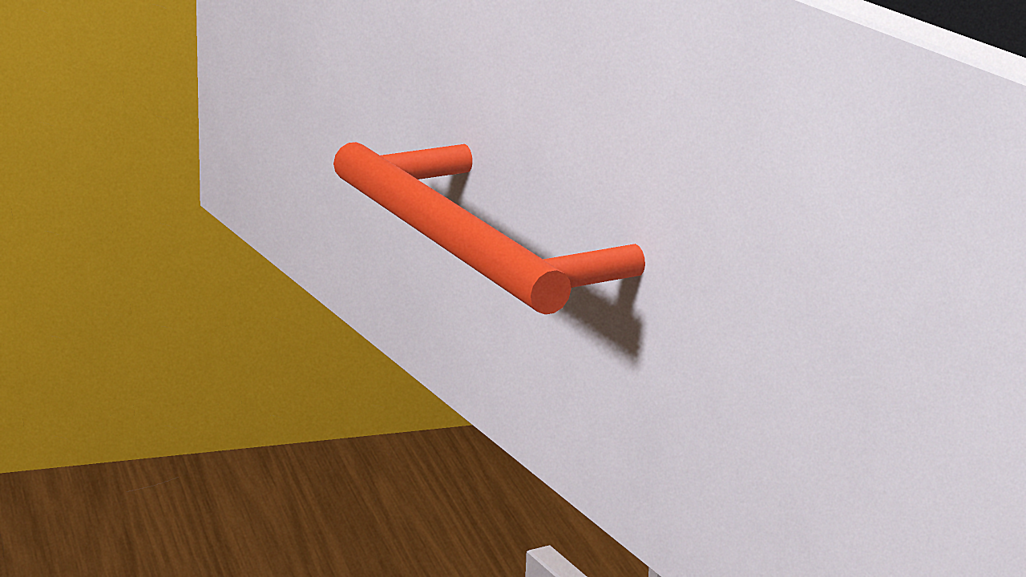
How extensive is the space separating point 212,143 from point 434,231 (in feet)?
0.797

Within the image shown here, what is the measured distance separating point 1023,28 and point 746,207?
375 mm

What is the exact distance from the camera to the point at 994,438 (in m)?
0.406

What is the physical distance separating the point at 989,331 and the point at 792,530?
87 mm

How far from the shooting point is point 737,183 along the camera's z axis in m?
0.468

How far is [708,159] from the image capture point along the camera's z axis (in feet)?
1.563

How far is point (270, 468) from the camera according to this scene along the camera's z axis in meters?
1.330

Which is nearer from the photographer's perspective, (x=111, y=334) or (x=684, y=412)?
(x=684, y=412)

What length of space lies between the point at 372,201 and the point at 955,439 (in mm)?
263

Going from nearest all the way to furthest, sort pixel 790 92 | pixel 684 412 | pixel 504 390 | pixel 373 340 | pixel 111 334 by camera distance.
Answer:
pixel 790 92, pixel 684 412, pixel 504 390, pixel 373 340, pixel 111 334

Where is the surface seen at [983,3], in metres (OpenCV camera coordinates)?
(0.183, -0.111, 0.820)

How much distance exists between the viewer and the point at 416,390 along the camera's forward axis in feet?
4.523

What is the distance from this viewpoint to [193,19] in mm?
1244

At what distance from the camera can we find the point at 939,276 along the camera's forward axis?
16.24 inches

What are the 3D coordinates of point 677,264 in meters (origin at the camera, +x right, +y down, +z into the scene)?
(0.039, -0.006, 0.494)

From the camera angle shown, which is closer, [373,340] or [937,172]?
[937,172]

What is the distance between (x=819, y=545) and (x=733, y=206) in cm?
7.8

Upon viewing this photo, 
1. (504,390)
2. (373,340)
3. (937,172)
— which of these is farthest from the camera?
(373,340)

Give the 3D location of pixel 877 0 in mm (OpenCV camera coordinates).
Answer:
(152, -120, 876)

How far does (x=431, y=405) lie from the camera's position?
54.56 inches

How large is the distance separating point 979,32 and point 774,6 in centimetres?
40.2

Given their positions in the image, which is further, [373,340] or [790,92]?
[373,340]

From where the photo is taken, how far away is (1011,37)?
2.656 ft
